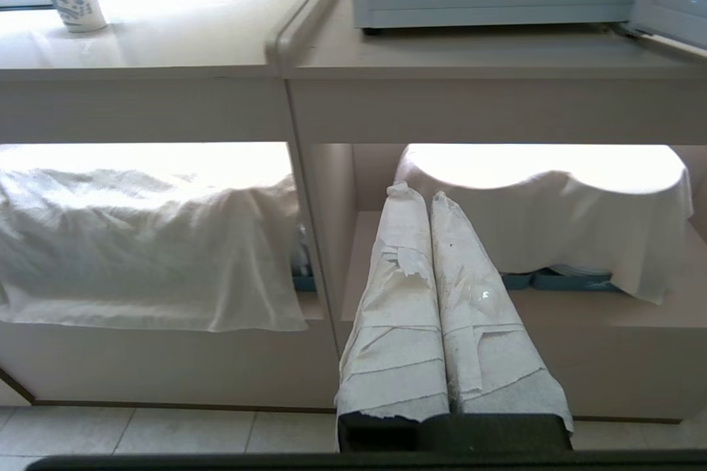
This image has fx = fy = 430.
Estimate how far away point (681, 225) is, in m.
0.764
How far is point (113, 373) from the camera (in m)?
1.005
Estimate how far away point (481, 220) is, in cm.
76.6
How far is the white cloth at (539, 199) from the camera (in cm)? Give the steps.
Actual size ≈ 53.6 cm
Edges: (397, 171), (684, 229)
Size in pixels = √((684 - 397)² + (229 - 171)²) = 293 px
Distance = focal length · actual size / size in pixels = 430 · 53.6 / 293 = 78.7 cm
